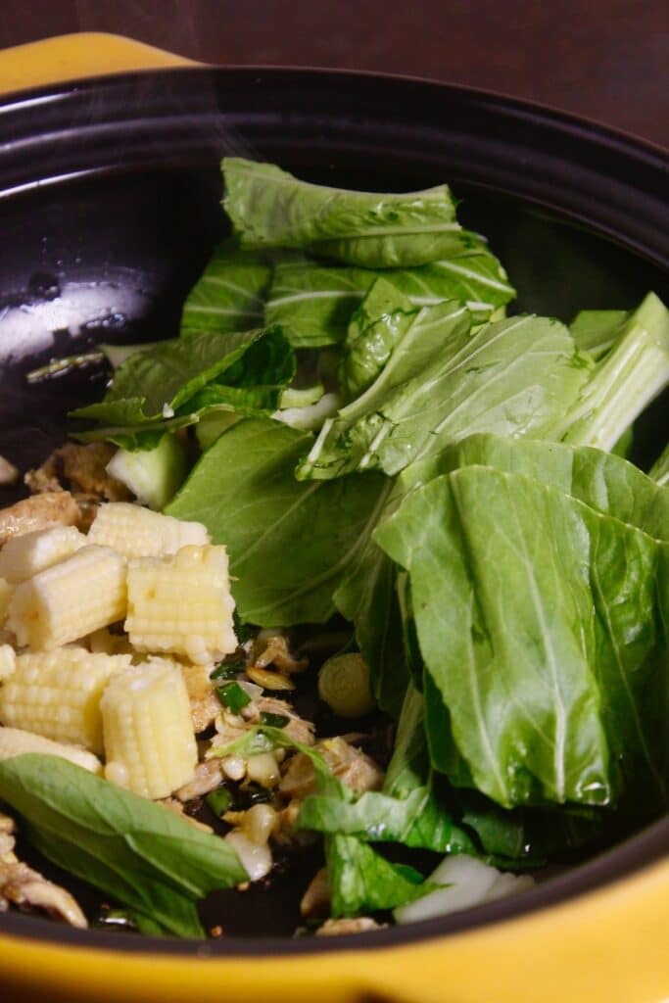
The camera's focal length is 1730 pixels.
The breadth of the cooked chicken shred at (339, 765) is about 1.0 centimeters.
The true width of the shredded meat piece at (79, 472) is 1.4 centimeters.
Physically, the cut baby corn piece at (149, 729) is about 2.8 centimeters in length.
Width-wise, the cut baby corn piece at (149, 729) comes in at 1.8 centimeters.
